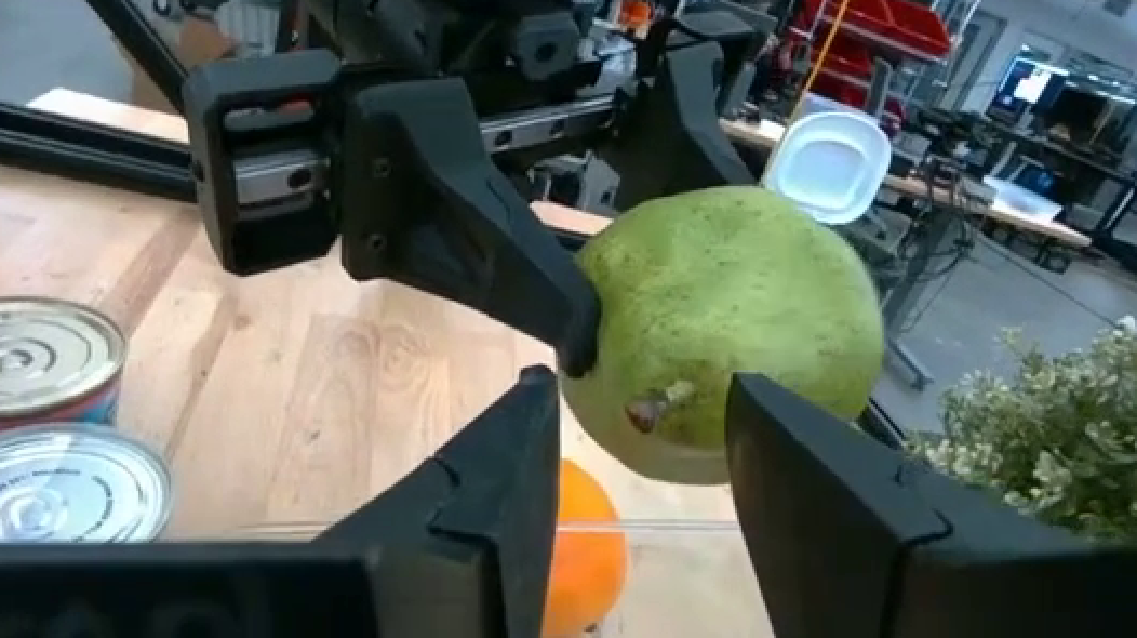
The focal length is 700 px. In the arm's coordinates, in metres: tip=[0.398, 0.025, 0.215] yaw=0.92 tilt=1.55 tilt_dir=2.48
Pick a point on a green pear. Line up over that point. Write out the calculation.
Green pear: at (733, 286)
Spot straight below the gripper: below the image
Gap right in the image ≈ 0.021 m
Gap up in the image ≈ 0.039 m
Image right, in the arm's axes = (cos(yaw), sin(yaw)) = (cos(0.92), sin(0.92)) = (0.606, 0.796)
Image up, in the arm's axes = (-sin(yaw), cos(yaw)) = (-0.796, 0.606)
Move = gap right × image right + gap up × image up = 0.021 × (0.606, 0.796) + 0.039 × (-0.796, 0.606) = (-0.018, 0.040) m
Target = tip + move = (0.398, 0.025) + (-0.018, 0.040) = (0.380, 0.065) m
Distance to move = √((-0.018)² + 0.040²) = 0.044 m
Lined up to begin with (within 0.02 m)? 0.044 ≥ 0.02, so no
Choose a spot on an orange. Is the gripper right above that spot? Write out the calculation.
Orange: at (591, 552)
Spot straight below the gripper: below the image
Gap right in the image ≈ 0.040 m
Gap up in the image ≈ 0.130 m
Image right, in the arm's axes = (cos(yaw), sin(yaw)) = (cos(0.92), sin(0.92)) = (0.606, 0.796)
Image up, in the arm's axes = (-sin(yaw), cos(yaw)) = (-0.796, 0.606)
Move = gap right × image right + gap up × image up = 0.040 × (0.606, 0.796) + 0.130 × (-0.796, 0.606) = (-0.079, 0.111) m
Target = tip + move = (0.398, 0.025) + (-0.079, 0.111) = (0.319, 0.136) m
Distance to move = √((-0.079)² + 0.111²) = 0.136 m
Lined up (within 0.02 m)? 0.136 ≥ 0.02, so no
